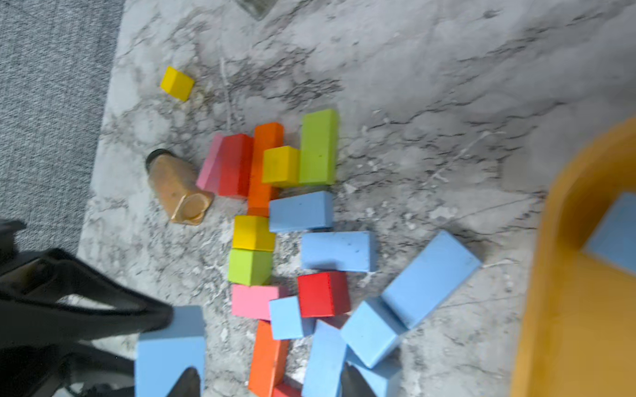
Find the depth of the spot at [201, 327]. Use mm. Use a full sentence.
The distance between the lens and the spot at [201, 327] is 139 mm.

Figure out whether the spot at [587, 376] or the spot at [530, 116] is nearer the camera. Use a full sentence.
From the camera's viewpoint, the closer of the spot at [530, 116] and the spot at [587, 376] is the spot at [587, 376].

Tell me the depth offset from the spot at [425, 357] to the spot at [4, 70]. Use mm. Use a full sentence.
From the viewpoint, the spot at [4, 70] is farther than the spot at [425, 357] by approximately 288 mm.

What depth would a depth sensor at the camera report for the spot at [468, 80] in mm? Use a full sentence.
The distance between the lens and the spot at [468, 80] is 241 mm.

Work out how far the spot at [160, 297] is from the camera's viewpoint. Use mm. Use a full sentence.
The depth of the spot at [160, 297] is 400 mm.

